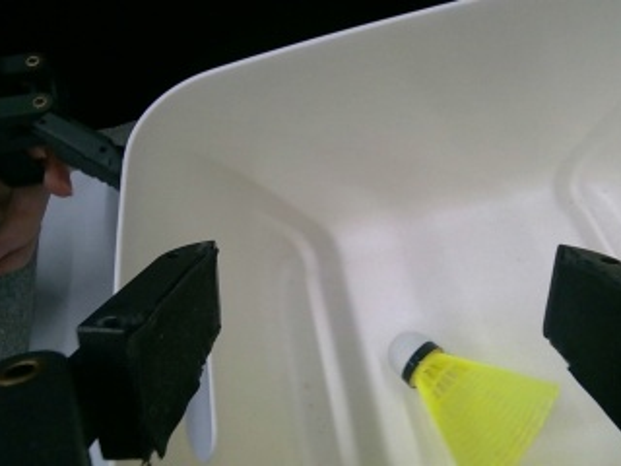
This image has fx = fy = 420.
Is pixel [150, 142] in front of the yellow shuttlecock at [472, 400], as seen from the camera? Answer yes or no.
yes

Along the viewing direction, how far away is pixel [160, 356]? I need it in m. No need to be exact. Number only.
0.07

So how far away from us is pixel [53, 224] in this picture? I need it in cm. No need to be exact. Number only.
34

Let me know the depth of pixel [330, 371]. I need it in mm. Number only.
250

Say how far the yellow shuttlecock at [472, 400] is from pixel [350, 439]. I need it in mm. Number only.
71

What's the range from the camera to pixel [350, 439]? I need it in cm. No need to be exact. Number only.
23

